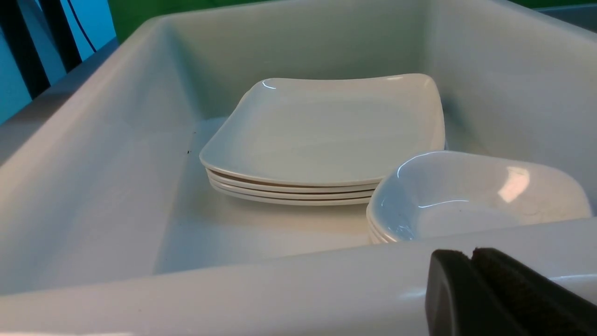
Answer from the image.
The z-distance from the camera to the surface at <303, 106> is 524 mm.
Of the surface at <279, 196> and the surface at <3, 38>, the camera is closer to the surface at <279, 196>.
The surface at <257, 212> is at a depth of 402 mm.
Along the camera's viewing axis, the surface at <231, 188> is 386 mm out.
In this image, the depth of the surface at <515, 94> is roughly 380 mm.
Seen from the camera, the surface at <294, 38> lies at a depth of 557 mm.
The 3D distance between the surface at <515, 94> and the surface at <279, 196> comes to 231 mm.
